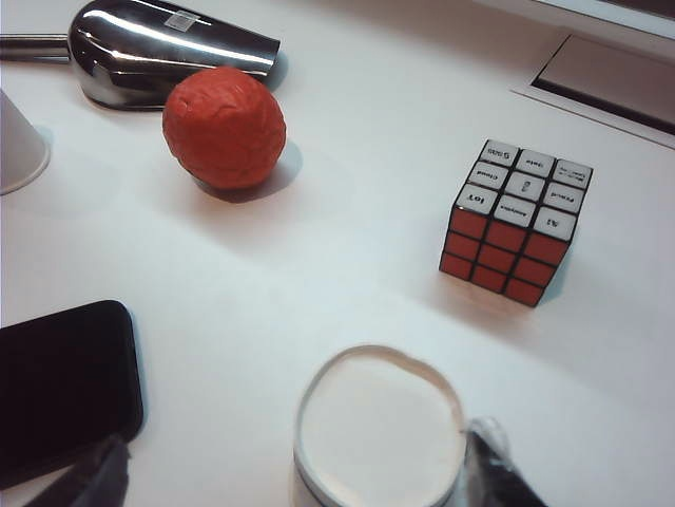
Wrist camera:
The spot at x=33, y=400 vs the white counter @ x=315, y=265: is the first one farther from the camera? Return a boolean.
False
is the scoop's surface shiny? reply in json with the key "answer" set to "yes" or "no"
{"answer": "yes"}
Tell me the distance from the viewpoint to the spot at x=182, y=410. No need to be exact.
I'd estimate 24 cm.
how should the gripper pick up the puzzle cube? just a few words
grip it by two opposite sides
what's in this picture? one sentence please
a white surface holds a shiny metal scoop, a crinkly red ball, a puzzle cube with words on its white squares, a flat black object with rounded corners and a round white-topped object near the gripper.
